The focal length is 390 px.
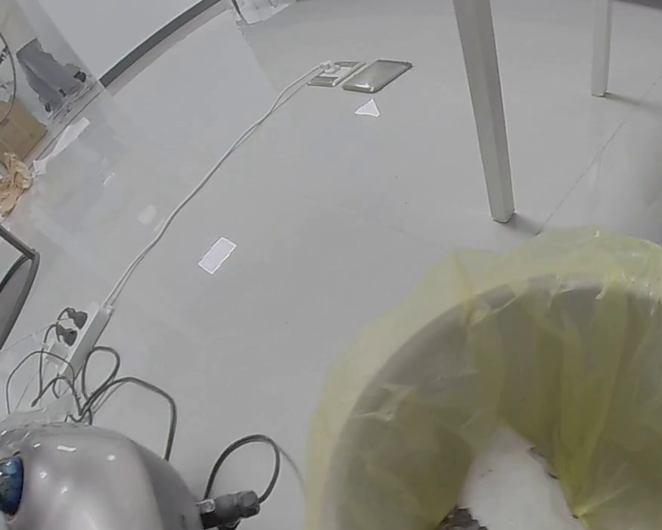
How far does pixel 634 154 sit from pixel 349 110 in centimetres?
59.2

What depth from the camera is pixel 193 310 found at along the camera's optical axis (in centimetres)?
70.6

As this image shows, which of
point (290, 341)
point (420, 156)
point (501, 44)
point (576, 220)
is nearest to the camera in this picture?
point (576, 220)

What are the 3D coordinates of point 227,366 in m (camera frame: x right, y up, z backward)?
(-0.156, -0.139, -0.585)

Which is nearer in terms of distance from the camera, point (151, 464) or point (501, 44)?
point (151, 464)

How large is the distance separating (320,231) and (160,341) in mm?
336

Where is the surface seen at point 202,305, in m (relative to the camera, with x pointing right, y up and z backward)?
(-0.220, -0.061, -0.698)

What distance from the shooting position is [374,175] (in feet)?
2.284

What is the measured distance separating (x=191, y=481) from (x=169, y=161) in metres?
0.940

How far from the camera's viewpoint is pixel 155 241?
92.9 centimetres

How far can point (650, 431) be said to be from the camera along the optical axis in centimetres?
14.7

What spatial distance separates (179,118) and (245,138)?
533 mm

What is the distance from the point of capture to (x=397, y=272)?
1.755ft

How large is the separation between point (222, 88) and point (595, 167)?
126.3 cm

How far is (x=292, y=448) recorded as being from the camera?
1.467 feet

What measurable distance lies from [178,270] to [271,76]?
2.466 ft

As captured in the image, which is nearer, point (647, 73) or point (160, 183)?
point (647, 73)

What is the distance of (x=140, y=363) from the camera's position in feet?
2.302

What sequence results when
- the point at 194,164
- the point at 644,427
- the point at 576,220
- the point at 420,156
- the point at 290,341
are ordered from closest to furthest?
the point at 644,427 → the point at 576,220 → the point at 290,341 → the point at 420,156 → the point at 194,164

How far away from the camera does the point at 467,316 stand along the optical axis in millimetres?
176

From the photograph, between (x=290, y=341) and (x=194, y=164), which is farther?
(x=194, y=164)

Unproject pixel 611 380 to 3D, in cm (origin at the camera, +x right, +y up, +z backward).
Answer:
(14.5, -5.5, -16.3)

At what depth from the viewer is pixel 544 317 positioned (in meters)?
0.168
